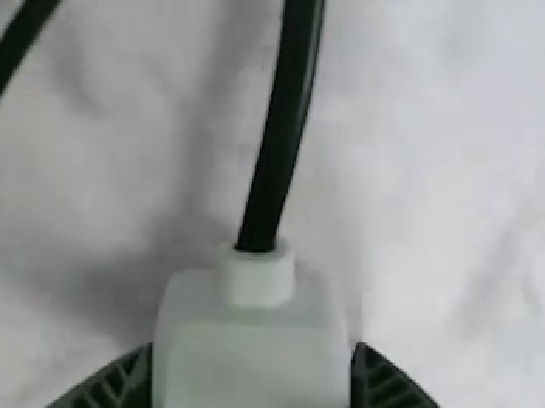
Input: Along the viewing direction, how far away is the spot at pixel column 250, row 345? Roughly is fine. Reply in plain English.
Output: That's 10 cm.
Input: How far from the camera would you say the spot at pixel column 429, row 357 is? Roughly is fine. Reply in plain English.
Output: Somewhere near 14 cm.
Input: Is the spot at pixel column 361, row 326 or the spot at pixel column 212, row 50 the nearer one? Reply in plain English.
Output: I'd say the spot at pixel column 212, row 50.
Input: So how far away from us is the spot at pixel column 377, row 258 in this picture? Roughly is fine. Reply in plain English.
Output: Close to 13 cm.
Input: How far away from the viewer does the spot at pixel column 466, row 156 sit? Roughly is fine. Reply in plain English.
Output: Depth: 12 cm.
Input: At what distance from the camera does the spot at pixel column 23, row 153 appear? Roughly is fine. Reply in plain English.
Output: Close to 12 cm.
